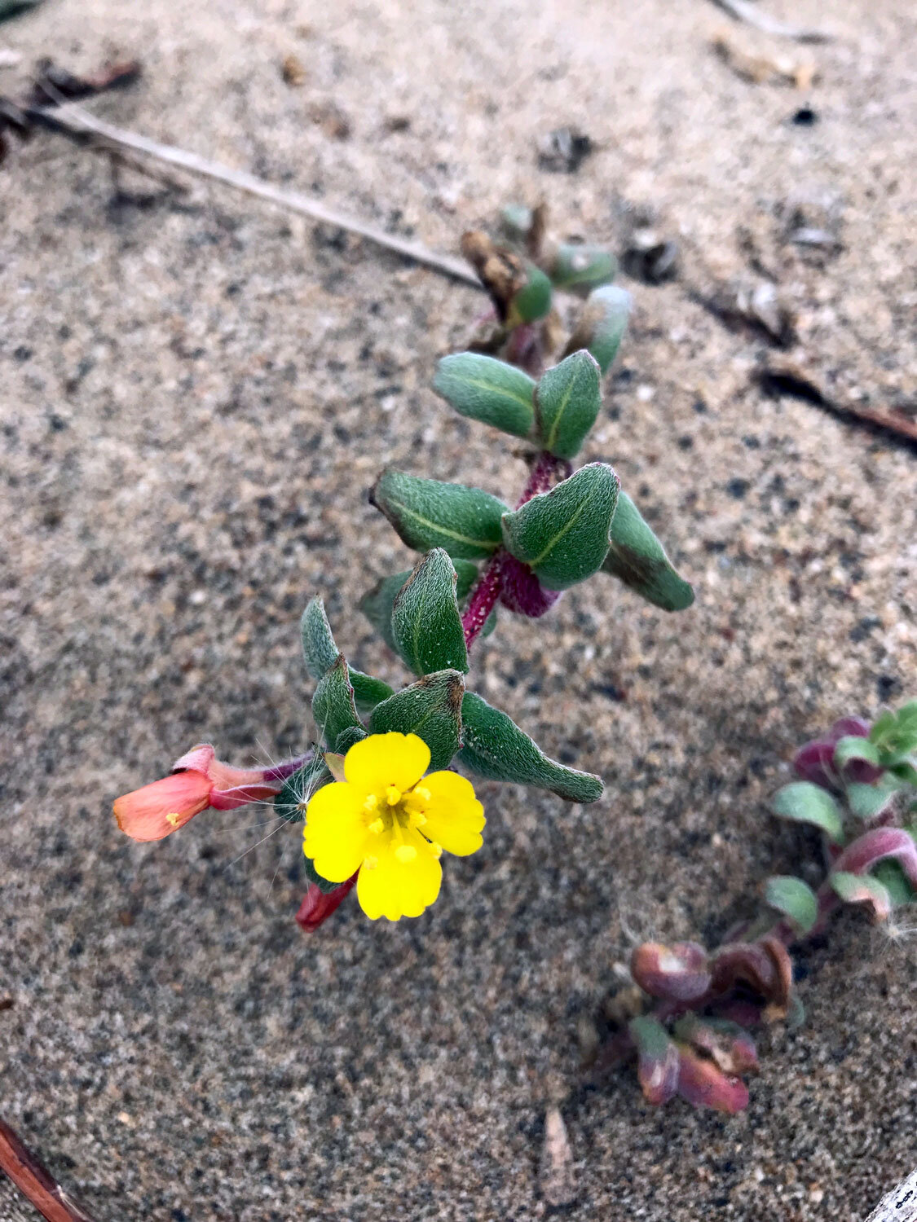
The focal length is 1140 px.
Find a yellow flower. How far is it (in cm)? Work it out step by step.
Position in the image: (391, 825)
Edge pixels: (362, 908), (421, 740)
Span in pixels = sqrt((421 - 362)**2 + (908 - 740)**2) = 178 px
Physical span ~ 1.4 cm
Depth = focal length * physical span / span in pixels = 1140 * 1.4 / 178 = 9.0 cm
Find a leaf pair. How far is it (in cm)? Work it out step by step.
Position in the image: (526, 398)
Edge pixels: (434, 379), (598, 412)
Span in pixels = sqrt((598 - 434)**2 + (412 - 379)**2) = 167 px
Physical span ~ 1.7 cm
Depth = focal length * physical span / span in pixels = 1140 * 1.7 / 167 = 11.6 cm
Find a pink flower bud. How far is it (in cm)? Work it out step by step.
Position in the image: (197, 792)
Edge pixels: (116, 816), (305, 758)
Span in pixels = sqrt((305 - 116)**2 + (816 - 758)**2) = 198 px
Physical span ~ 1.6 cm
Depth = focal length * physical span / span in pixels = 1140 * 1.6 / 198 = 9.2 cm
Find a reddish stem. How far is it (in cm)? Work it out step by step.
Position in the image: (494, 564)
Edge pixels: (465, 643), (553, 454)
Span in pixels = sqrt((553 - 465)**2 + (643 - 454)**2) = 208 px
Physical span ~ 2.0 cm
Depth = focal length * physical span / span in pixels = 1140 * 2.0 / 208 = 11.0 cm
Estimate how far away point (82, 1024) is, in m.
0.117
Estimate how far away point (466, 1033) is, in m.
0.119
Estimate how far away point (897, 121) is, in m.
0.174
